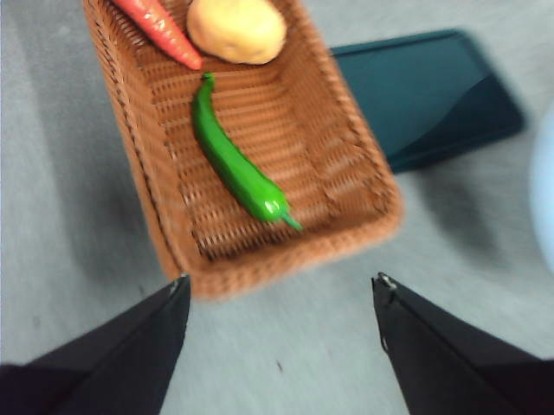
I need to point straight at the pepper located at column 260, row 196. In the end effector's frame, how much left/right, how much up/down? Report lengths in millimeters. It's 18 mm left and 31 mm down.
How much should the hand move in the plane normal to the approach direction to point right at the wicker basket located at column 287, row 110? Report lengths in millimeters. You'd move 4 mm right and 26 mm up.
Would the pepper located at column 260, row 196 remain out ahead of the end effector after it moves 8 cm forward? Yes
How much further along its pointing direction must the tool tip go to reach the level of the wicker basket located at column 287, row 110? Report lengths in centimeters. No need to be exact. Something like 29 cm.
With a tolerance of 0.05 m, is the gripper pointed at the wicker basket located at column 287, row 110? Yes
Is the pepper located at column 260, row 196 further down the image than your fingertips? No.
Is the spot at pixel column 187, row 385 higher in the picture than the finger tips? No.
